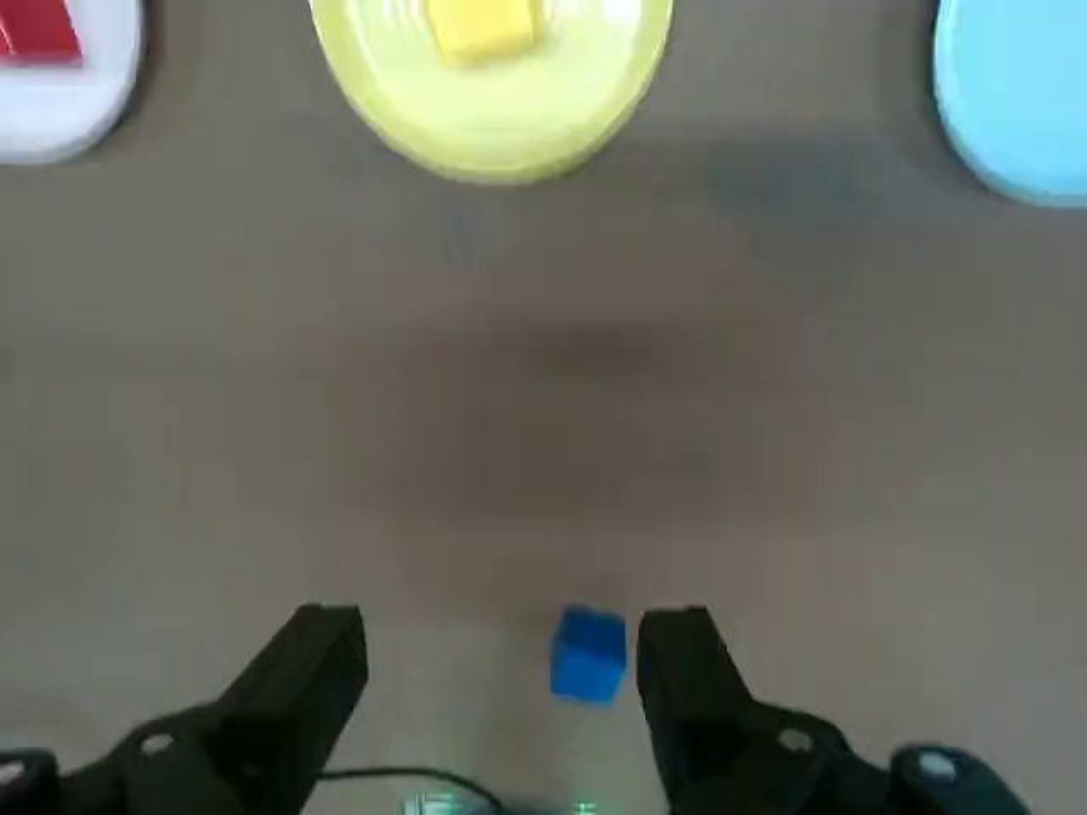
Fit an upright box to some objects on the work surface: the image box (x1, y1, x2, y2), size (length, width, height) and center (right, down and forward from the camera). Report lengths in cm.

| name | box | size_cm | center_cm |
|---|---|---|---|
| blue cube | [550, 606, 627, 705] | [5.5, 4.6, 5.0] | [3.6, 18.9, 50.4] |

